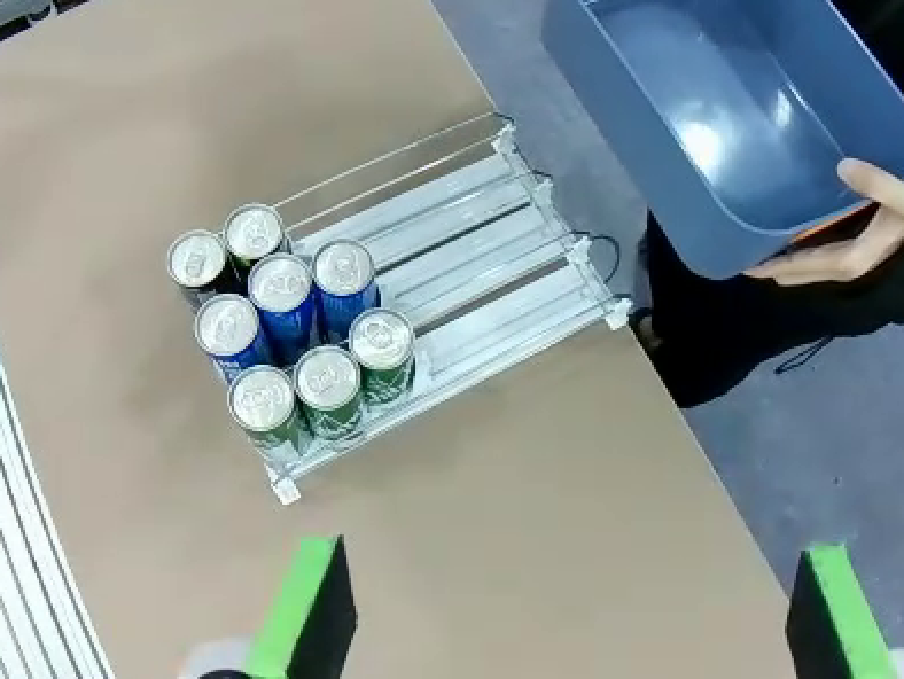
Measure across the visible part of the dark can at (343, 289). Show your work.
Real size ≈ 4.7 cm
Endpoints: (319, 294), (375, 284)
Size in pixels = sqrt((375 - 319)^2 + (294 - 284)^2) = 57 px
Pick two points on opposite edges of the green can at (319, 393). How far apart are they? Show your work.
Real size ≈ 4.8 cm
Endpoints: (297, 393), (359, 393)
Size in pixels = 359 - 297 = 62 px
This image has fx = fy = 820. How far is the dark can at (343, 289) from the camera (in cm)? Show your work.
Distance from the camera = focal length * real size / size in pixels = 820 * 4.7 / 57 = 67.6 cm
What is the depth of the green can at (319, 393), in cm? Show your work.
Distance from the camera = focal length * real size / size in pixels = 820 * 4.8 / 62 = 63.5 cm
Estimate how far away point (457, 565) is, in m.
0.72
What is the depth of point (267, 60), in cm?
87.3
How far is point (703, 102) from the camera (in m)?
0.65
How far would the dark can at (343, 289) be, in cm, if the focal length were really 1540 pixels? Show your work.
Distance from the camera = focal length * real size / size in pixels = 1540 * 4.7 / 57 = 127.0 cm
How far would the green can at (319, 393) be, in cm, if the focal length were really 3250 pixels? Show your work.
Distance from the camera = focal length * real size / size in pixels = 3250 * 4.8 / 62 = 251.6 cm
